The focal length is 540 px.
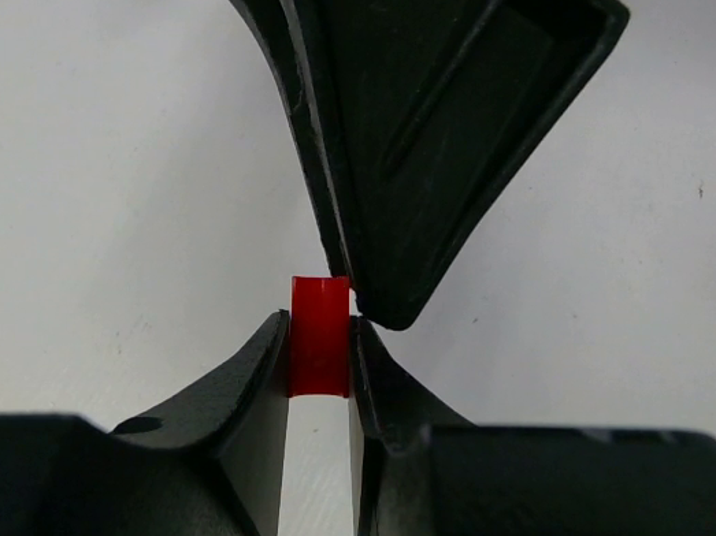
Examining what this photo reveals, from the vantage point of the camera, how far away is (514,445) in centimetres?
3.4

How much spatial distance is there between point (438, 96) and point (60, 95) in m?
0.347

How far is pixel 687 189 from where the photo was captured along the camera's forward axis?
389 millimetres

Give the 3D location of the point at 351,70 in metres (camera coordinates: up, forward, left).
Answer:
(0.040, 0.109, 0.001)

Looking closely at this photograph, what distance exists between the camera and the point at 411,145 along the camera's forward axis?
11.3cm

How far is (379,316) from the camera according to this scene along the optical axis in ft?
0.397

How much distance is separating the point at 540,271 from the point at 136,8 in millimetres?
343

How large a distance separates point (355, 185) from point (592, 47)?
53 millimetres

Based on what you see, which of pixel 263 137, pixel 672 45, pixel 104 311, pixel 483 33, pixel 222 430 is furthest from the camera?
pixel 672 45

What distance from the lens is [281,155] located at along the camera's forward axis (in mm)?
367

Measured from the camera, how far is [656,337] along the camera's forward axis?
364 millimetres

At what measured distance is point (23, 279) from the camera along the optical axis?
33.4cm

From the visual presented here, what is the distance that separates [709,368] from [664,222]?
0.103m

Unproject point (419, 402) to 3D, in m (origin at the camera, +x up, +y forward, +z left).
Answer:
(-0.021, 0.086, -0.010)

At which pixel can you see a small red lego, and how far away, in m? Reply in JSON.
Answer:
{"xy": [319, 337], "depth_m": 0.122}

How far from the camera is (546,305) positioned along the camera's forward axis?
0.362 m

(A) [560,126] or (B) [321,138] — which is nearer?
(B) [321,138]

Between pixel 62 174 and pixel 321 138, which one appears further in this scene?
pixel 62 174
